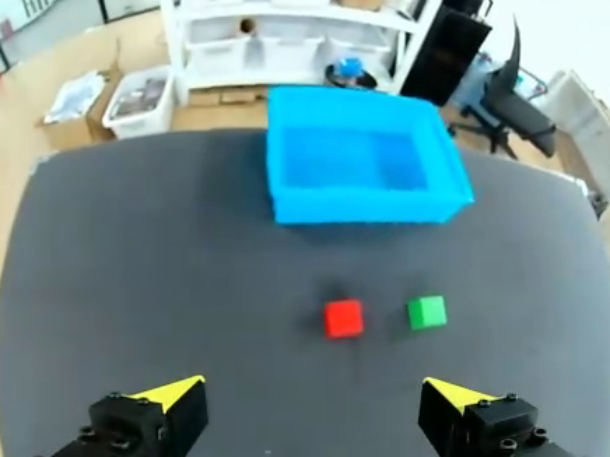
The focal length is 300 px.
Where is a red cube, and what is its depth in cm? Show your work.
Position in the image: (346, 312)
Edge pixels: (325, 318), (361, 318)
Apparent size = 361 - 325 = 36 px
True size ≈ 3.5 cm
Depth = focal length × true size / apparent size = 300 × 3.5 / 36 = 29.2 cm
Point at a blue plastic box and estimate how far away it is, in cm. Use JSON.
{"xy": [354, 155], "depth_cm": 37.4}
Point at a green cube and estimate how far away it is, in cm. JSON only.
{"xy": [427, 309], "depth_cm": 29.3}
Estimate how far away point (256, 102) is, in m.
1.338
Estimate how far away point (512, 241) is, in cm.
38.2
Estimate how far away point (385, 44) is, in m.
1.111
